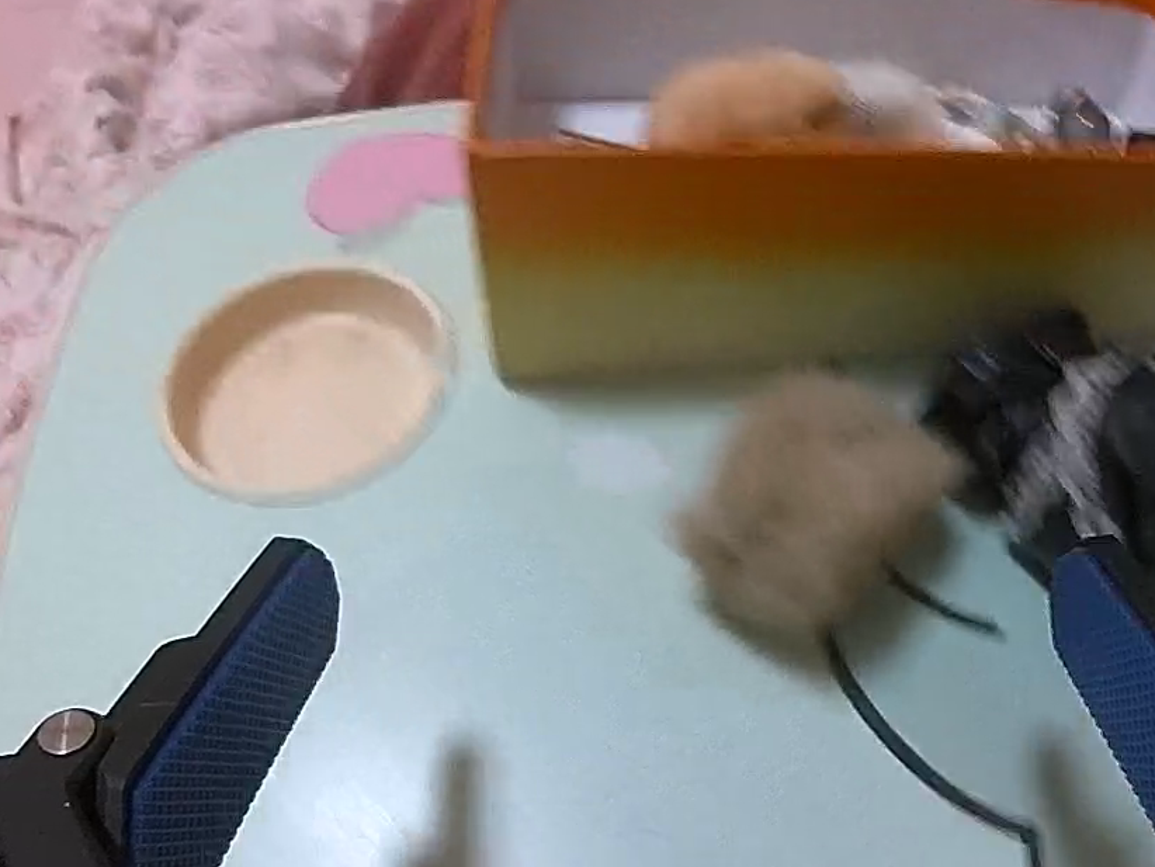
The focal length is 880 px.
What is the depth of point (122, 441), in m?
0.181
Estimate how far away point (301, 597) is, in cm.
10.1
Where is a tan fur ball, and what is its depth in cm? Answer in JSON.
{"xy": [822, 485], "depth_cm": 13.4}
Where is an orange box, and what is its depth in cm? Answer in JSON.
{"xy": [635, 257], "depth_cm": 17.3}
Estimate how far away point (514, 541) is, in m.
0.173
